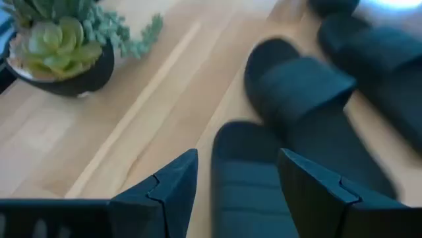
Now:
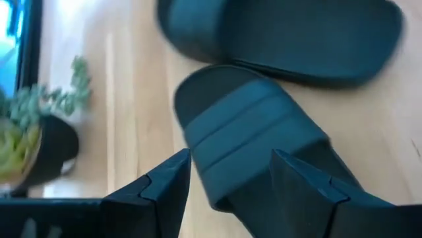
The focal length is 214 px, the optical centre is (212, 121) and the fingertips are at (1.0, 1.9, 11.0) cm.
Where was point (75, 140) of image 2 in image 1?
[107, 78]
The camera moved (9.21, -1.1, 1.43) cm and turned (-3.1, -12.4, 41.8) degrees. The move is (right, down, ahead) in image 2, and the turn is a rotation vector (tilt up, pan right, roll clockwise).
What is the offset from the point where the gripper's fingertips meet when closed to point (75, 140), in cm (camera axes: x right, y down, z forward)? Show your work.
In image 1: (107, 78)
Lens distortion: small
With the camera's turn undone = (107, 78) rotated by (3.1, 12.4, -41.8) degrees = (151, 130)
Shift in x = 151 - 75 = 76 px
Pixels from centre = 151 - 212 = -61 px
Depth = (focal length × move right - pixels from centre × move ahead) / shift = (214 × 9.21 - (-61) × 1.43) / 76 = (1970.94 - (-87.23)) / 76 = 2058.17 / 76 = 27.1 cm
Right of the camera ≈ -17.6 cm
Down from the camera ≈ 2.5 cm
From the fingertips = (right, down, depth) - fingertips = (-17.6, 2.5, 27.1) - (1.0, 1.9, 11.0) = (-18.6, 0.6, 16.1) cm
Is that point where the fingertips would close? no
